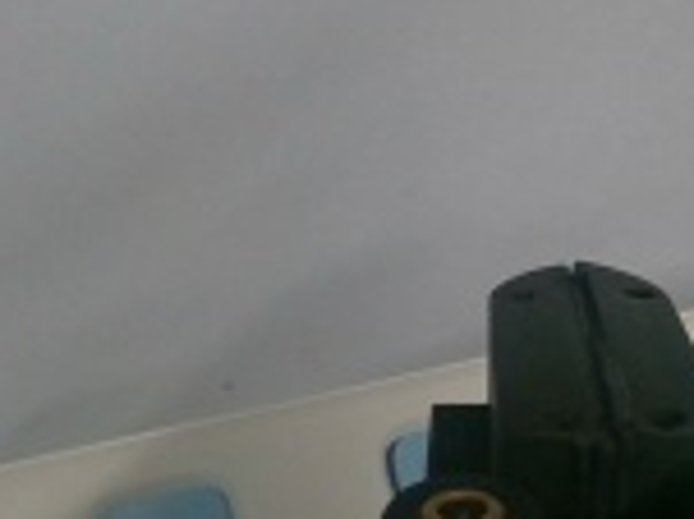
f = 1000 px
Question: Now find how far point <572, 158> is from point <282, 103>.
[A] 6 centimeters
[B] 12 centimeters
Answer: A

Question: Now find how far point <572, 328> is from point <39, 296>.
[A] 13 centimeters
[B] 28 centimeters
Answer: A

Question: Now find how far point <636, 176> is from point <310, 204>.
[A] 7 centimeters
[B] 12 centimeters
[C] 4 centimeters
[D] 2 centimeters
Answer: A

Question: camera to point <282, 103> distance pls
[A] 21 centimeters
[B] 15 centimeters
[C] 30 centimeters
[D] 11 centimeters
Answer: A

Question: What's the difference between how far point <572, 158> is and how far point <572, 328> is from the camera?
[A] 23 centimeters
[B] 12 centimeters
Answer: B

